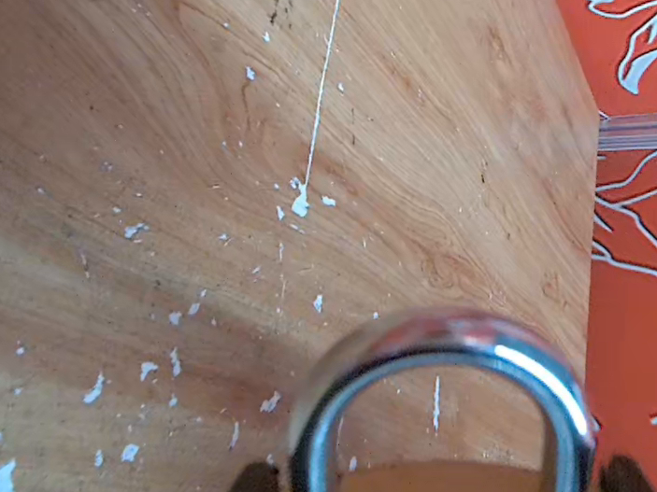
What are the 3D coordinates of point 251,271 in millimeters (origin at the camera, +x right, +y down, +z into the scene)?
(-28, 7, 261)

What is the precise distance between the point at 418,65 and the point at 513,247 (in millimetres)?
205

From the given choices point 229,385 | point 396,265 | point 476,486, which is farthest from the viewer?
point 396,265

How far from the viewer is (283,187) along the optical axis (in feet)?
0.899

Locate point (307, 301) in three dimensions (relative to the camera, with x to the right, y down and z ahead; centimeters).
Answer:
(-0.7, 2.1, 29.0)

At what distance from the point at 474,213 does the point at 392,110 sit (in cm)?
12.8

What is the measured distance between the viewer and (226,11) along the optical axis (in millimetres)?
242

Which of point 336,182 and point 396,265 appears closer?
point 336,182

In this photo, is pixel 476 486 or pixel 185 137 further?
pixel 185 137

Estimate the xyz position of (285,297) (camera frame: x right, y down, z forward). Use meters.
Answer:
(-0.016, 0.018, 0.279)

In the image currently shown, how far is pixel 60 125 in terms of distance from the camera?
0.635 ft

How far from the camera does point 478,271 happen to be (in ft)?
1.469

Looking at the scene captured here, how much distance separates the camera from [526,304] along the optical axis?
1.779ft

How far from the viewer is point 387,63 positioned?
1.117 ft

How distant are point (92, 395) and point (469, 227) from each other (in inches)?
11.28

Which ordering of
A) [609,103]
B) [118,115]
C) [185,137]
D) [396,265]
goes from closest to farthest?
[118,115], [185,137], [396,265], [609,103]

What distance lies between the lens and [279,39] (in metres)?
0.266

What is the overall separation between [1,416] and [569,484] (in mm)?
156

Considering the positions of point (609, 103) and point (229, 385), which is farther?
point (609, 103)

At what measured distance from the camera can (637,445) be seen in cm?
73.2

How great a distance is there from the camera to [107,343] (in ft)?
0.694

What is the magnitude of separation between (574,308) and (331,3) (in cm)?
49.1

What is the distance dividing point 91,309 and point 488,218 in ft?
1.057
